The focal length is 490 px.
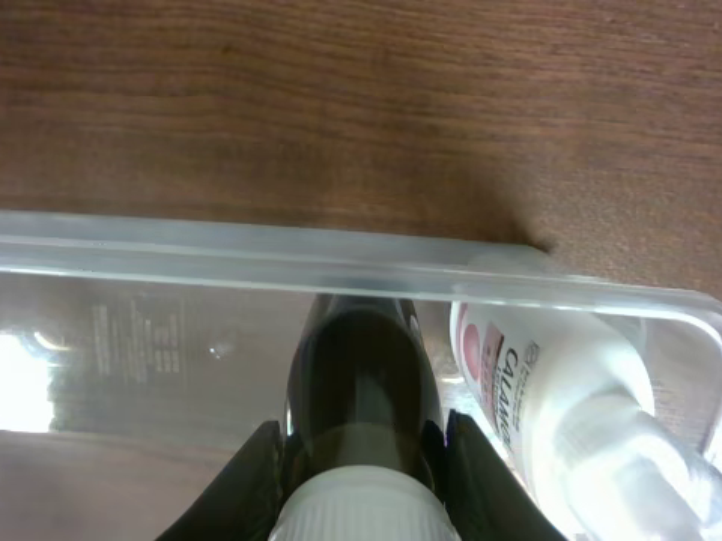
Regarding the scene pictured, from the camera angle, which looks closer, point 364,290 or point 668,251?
point 364,290

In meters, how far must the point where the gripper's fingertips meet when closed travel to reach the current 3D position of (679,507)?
0.069

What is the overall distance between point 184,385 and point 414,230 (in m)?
0.133

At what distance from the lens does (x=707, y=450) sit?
0.433 feet

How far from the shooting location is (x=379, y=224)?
0.215m

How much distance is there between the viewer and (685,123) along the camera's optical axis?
20.4cm

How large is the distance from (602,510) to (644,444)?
1.7 centimetres

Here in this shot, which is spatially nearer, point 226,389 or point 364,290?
point 364,290

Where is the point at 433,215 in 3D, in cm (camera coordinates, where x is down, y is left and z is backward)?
(-2.4, -3.2, -21.4)

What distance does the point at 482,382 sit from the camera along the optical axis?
0.170m

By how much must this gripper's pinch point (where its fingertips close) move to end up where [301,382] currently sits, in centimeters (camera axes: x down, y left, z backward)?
(-1.3, 0.8, -0.1)

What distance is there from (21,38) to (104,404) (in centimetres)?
16.9

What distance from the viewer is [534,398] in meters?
0.131

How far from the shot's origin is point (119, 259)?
118 millimetres

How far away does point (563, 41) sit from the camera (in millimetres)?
195

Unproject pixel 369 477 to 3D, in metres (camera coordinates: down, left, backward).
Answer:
(0.030, -0.001, -0.070)

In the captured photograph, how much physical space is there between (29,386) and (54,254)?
159 mm

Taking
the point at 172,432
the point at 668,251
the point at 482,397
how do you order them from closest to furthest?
1. the point at 482,397
2. the point at 668,251
3. the point at 172,432

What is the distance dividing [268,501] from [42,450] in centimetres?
23.1

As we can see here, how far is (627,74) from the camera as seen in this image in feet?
0.653

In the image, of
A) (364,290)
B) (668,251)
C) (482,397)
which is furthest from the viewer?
(668,251)

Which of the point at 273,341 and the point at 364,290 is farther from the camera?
the point at 273,341

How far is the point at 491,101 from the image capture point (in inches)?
7.91

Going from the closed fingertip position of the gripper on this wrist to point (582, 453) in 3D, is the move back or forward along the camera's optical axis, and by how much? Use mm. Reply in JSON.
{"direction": "forward", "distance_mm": 22}

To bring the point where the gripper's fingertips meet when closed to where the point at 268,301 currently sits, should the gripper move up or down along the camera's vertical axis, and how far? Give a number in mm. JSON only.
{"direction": "up", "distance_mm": 20}

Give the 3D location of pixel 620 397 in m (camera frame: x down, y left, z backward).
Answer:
(0.030, -0.062, -0.119)

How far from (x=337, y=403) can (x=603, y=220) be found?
175 mm
